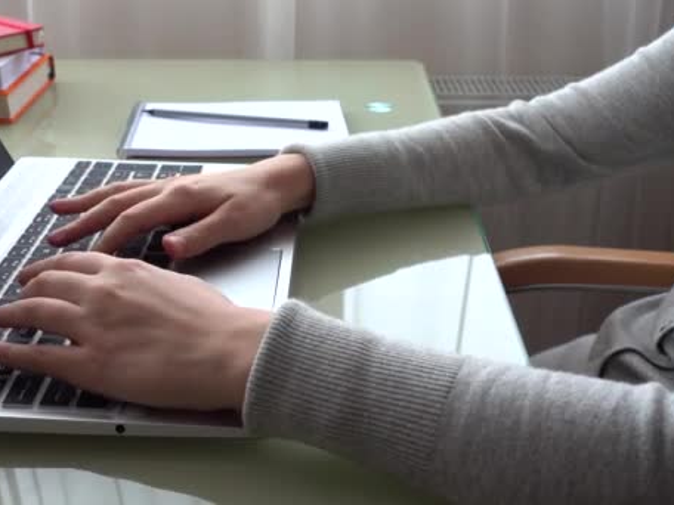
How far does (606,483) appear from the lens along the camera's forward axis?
46 centimetres

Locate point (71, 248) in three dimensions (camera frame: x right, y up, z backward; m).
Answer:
(-0.20, 0.00, -0.66)

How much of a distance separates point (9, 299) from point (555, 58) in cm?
111

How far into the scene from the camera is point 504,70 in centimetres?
145

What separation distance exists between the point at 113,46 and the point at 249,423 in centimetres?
104

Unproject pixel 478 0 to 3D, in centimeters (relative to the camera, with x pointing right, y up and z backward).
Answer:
(22, 39, -140)

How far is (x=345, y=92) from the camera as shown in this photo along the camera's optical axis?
111 cm

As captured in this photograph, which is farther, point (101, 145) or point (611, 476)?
point (101, 145)

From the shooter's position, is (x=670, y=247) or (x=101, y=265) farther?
(x=670, y=247)

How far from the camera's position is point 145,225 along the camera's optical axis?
0.65m

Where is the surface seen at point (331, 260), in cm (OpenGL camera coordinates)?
(0, -1, -69)

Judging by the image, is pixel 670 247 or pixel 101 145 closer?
pixel 101 145

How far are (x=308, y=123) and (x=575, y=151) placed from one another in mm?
277

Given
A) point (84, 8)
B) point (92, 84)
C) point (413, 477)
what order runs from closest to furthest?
point (413, 477), point (92, 84), point (84, 8)

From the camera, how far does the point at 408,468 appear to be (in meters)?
0.46

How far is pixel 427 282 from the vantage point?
2.14 ft

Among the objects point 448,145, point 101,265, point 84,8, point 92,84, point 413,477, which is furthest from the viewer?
point 84,8

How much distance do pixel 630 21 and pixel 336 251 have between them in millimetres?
924

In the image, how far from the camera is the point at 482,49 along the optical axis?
1.44 metres

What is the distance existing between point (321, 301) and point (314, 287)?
0.02m

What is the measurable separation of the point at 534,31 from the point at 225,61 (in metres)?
0.53

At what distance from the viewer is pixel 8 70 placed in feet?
3.22

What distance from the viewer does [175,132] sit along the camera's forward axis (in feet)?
3.05
